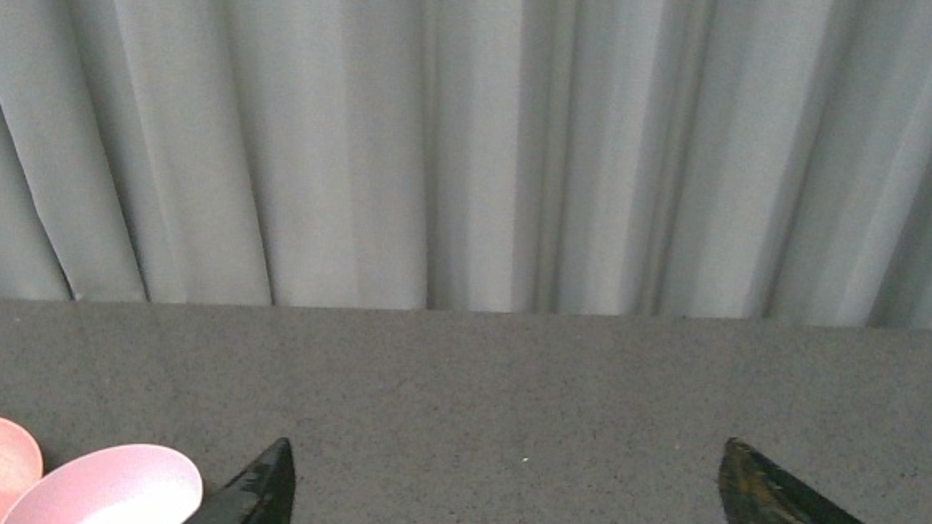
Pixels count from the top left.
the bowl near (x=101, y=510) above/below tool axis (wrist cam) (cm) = down 27.3
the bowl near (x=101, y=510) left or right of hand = left
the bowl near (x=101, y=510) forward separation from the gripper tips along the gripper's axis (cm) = 23.6
